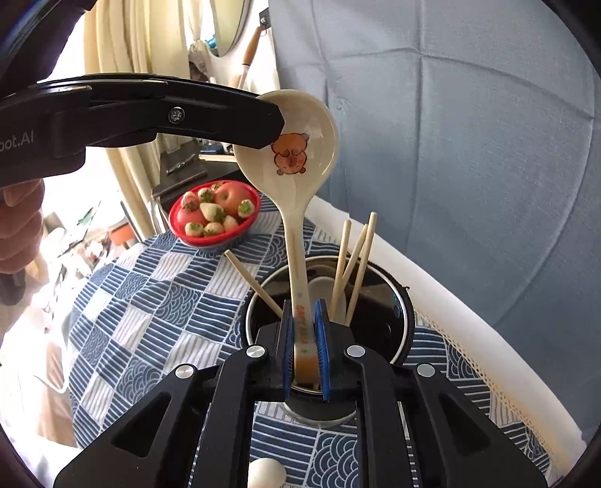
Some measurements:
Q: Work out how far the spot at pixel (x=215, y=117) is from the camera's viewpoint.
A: 6.0 cm.
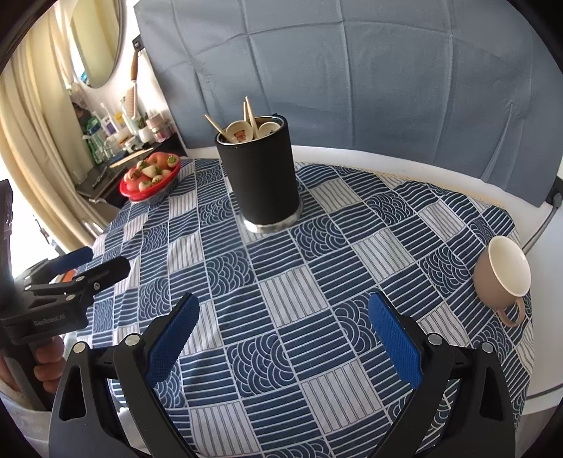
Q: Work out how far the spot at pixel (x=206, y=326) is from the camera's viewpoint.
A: 27.1 cm.
